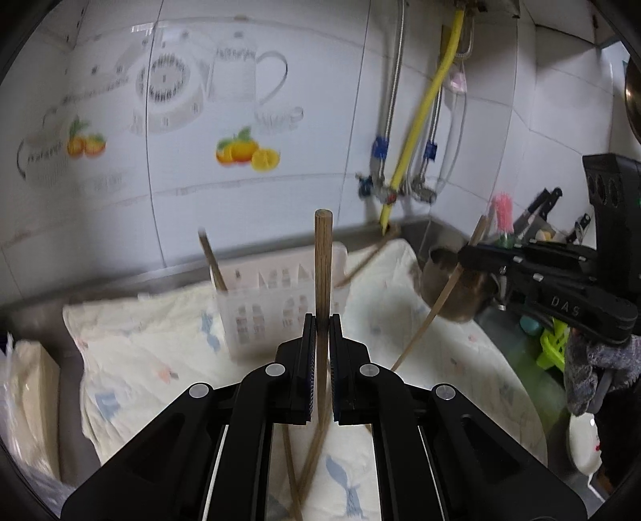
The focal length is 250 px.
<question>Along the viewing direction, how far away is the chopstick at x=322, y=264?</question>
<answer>11.0 cm</answer>
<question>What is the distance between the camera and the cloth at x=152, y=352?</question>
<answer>30.2 cm</answer>
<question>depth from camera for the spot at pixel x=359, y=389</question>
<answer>7.2 cm</answer>
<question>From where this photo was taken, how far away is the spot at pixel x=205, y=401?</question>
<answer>5.8 cm</answer>
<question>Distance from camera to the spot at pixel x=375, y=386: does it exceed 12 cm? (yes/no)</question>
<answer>no</answer>
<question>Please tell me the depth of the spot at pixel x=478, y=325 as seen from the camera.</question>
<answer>46.1 cm</answer>
